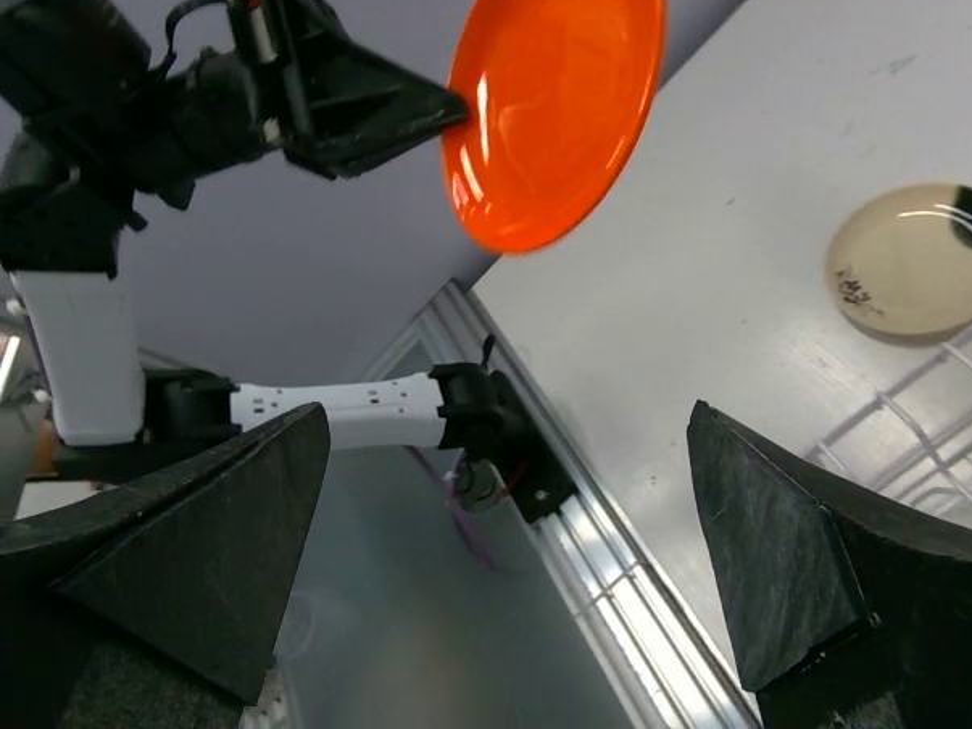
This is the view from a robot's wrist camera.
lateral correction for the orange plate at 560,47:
Right.
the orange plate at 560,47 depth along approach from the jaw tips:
21.3 cm.
